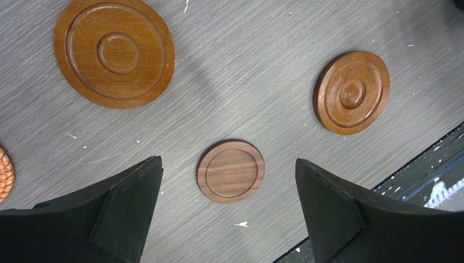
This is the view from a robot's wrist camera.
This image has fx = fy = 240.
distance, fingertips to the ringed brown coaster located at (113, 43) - 17.2 centimetres
